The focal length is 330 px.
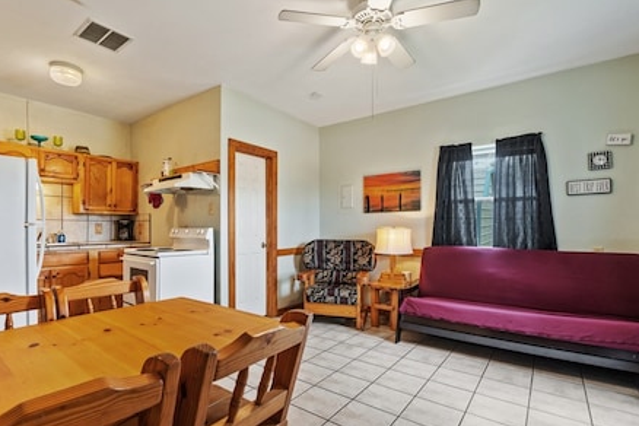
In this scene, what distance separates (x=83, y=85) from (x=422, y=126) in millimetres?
3799

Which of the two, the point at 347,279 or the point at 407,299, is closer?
the point at 407,299

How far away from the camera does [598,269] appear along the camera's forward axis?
3.06m

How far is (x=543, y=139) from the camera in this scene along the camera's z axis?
11.6ft

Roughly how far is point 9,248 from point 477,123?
4.40 m

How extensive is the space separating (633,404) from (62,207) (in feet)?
18.4

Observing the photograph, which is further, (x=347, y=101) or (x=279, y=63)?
(x=347, y=101)

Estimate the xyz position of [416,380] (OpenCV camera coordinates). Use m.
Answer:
(0.72, 1.28, 2.54)

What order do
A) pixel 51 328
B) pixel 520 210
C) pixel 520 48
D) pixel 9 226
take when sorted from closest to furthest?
pixel 51 328 < pixel 9 226 < pixel 520 48 < pixel 520 210

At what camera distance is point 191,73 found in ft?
10.4

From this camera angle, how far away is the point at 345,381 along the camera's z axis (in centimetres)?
246

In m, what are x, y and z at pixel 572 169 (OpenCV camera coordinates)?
(2.37, -0.39, 3.42)

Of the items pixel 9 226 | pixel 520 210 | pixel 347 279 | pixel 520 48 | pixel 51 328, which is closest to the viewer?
pixel 51 328

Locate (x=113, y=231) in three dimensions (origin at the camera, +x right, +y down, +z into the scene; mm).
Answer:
(-2925, 270, 4397)

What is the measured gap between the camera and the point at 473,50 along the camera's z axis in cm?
298

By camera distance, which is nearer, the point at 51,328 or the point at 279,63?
the point at 51,328

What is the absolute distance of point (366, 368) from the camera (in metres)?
2.71

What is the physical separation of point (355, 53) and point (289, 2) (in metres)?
0.56

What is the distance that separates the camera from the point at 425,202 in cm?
414

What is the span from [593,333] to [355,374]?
1.75 metres

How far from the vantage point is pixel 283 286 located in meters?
4.30

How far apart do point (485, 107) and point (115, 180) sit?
4.54 m

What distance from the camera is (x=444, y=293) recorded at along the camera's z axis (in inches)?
140
